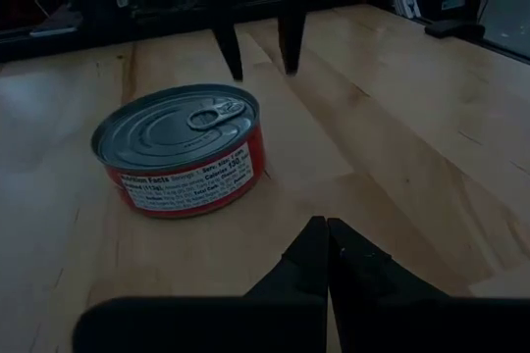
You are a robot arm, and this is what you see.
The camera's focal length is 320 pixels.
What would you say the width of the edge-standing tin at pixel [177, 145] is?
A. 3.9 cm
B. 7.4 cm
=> B
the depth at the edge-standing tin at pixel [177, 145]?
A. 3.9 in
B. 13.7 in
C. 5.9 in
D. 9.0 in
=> C
